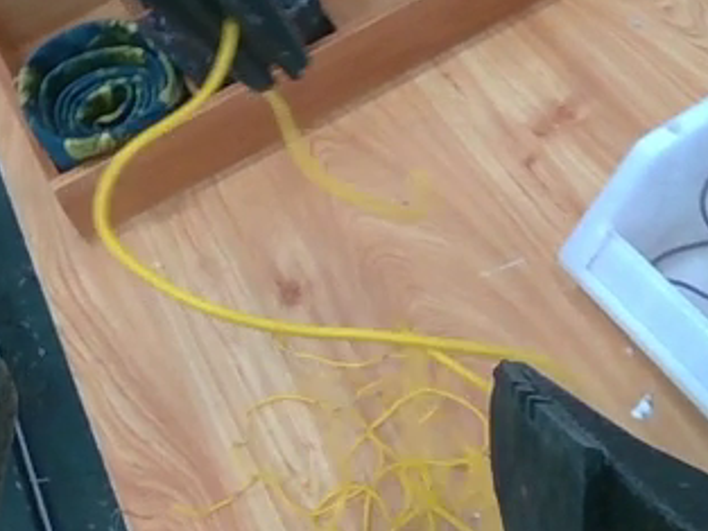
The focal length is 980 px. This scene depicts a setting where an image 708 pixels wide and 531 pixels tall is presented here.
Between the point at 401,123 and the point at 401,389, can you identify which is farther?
the point at 401,123

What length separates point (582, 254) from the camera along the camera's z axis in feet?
1.417

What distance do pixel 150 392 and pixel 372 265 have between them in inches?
4.95

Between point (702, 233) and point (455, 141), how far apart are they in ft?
0.439

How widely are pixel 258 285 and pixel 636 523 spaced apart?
0.410 metres

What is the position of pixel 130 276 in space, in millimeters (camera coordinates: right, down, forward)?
(-118, 6, 505)

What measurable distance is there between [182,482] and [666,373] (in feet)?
0.726

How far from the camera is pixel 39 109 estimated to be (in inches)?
19.69

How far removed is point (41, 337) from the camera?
50.9 cm

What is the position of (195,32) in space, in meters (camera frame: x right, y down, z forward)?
(-0.029, -0.042, 0.175)

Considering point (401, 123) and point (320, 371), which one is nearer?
point (320, 371)

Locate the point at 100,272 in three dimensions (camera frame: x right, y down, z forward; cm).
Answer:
(-13.5, 0.4, 51.0)

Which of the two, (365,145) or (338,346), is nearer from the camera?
(338,346)

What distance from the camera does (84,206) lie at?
0.502m

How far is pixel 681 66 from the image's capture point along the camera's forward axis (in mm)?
530

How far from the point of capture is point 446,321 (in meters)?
0.466

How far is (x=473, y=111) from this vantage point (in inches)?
20.98

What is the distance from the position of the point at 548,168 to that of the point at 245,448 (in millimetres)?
209

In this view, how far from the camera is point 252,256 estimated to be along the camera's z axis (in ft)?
1.646

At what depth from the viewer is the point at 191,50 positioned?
0.485 metres
